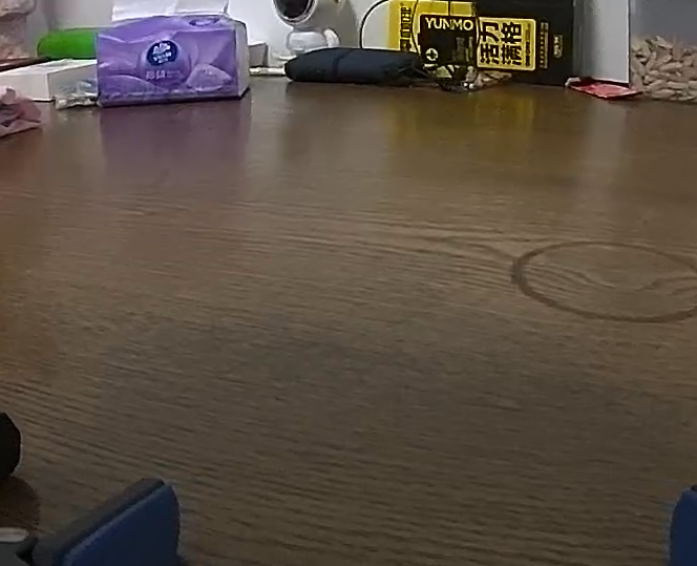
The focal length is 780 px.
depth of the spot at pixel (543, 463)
~6.8 in
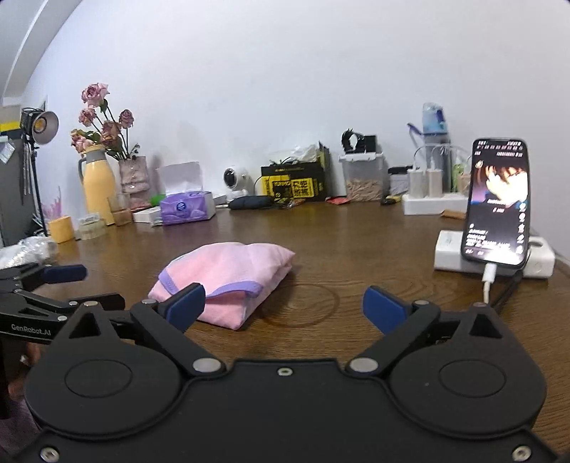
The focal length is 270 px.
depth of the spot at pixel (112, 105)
~41.4 in
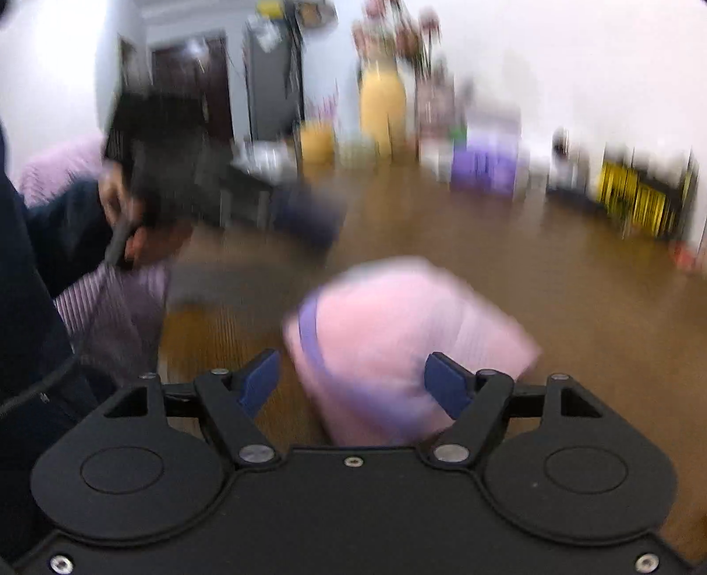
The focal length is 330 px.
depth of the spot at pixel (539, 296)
~11.2 in
